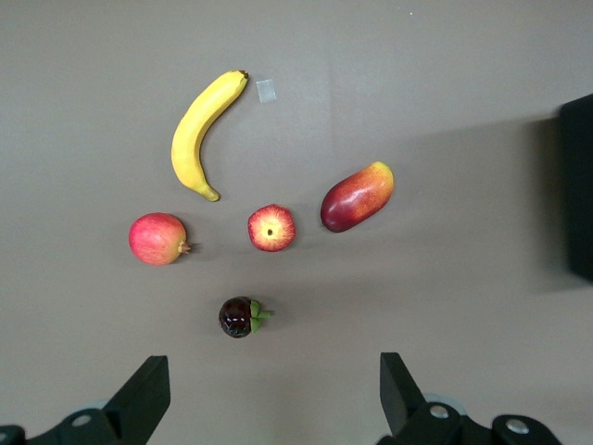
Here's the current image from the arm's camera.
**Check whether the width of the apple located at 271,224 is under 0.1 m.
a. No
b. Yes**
b

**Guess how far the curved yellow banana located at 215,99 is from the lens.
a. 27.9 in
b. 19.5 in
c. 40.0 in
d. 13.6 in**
b

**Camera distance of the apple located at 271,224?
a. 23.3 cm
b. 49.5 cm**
b

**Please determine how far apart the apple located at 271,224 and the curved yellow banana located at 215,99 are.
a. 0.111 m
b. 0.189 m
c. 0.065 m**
b

